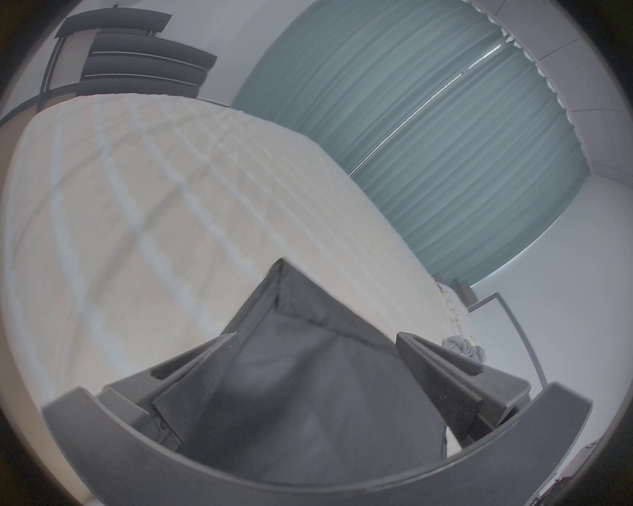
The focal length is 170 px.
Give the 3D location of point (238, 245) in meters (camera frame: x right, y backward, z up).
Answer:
(-0.094, -0.199, 0.008)

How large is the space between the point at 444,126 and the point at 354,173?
0.90 m

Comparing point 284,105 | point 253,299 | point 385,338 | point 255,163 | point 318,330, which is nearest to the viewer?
point 253,299

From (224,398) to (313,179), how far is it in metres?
0.58

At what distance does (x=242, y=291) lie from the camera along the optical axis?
17.0cm

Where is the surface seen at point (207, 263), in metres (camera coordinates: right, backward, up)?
(-0.112, -0.159, -0.011)

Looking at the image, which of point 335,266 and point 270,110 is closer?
point 335,266

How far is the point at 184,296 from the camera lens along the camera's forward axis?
126 mm

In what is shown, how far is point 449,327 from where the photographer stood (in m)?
0.77

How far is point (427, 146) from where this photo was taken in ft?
3.69

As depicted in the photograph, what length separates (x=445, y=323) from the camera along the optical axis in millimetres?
741

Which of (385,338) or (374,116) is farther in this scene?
(374,116)

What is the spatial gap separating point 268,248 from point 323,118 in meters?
1.65

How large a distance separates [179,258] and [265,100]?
2.08 metres

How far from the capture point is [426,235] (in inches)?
56.18

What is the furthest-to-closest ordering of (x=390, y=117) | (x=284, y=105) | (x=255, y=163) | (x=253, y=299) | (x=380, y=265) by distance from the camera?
(x=284, y=105), (x=390, y=117), (x=380, y=265), (x=255, y=163), (x=253, y=299)

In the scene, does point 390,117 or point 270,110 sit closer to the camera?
point 390,117

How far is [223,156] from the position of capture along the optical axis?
27.8cm

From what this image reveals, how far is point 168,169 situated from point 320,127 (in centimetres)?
160.4

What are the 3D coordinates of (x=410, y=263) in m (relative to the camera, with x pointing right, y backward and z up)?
(0.545, -0.907, -0.061)

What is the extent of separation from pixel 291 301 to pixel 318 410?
124 millimetres

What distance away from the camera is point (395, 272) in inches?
22.53

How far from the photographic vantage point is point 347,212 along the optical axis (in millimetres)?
575
